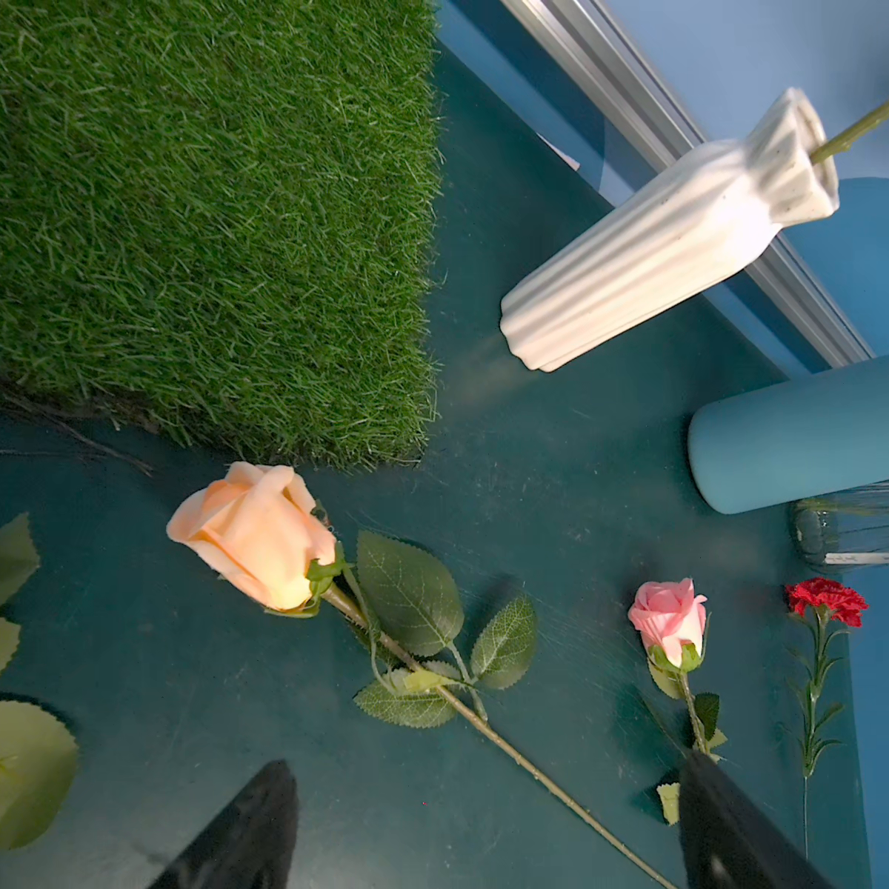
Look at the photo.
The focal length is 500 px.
Which of the white ribbed vase or the red carnation leaves more empty space between itself and the top of the image?
A: the white ribbed vase
B: the red carnation
Answer:
B: the red carnation
Rebuilding this photo as paper cutout layers, should the red carnation be placed behind the white ribbed vase?
A: no
B: yes
Answer:
B: yes
